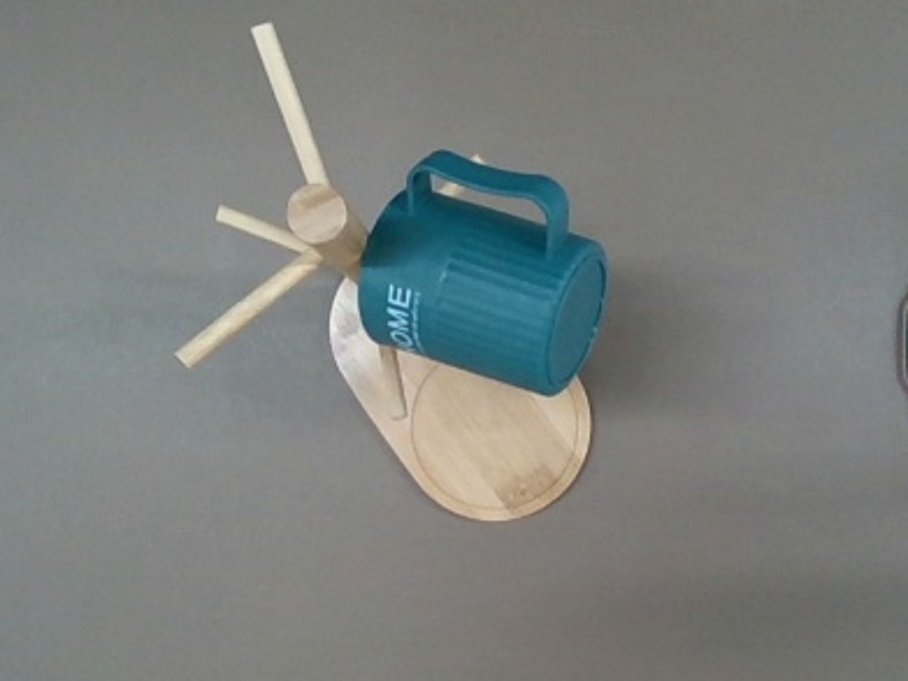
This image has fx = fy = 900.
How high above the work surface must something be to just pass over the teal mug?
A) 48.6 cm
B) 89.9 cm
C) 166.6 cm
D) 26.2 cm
D) 26.2 cm
